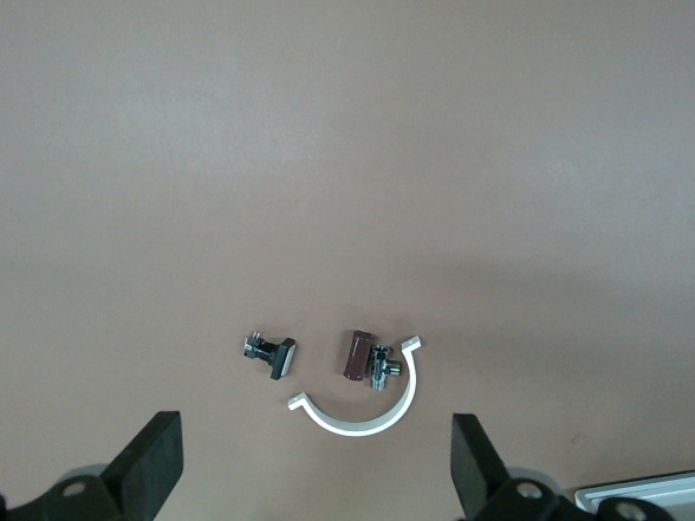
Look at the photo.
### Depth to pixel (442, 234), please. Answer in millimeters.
597 millimeters

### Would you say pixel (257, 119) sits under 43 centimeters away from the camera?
no

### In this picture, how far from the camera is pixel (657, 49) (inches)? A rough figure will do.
22 inches

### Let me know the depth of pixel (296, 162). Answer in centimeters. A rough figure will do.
59 centimeters

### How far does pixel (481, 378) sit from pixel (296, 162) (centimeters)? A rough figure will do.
38 centimeters

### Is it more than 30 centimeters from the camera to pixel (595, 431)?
yes

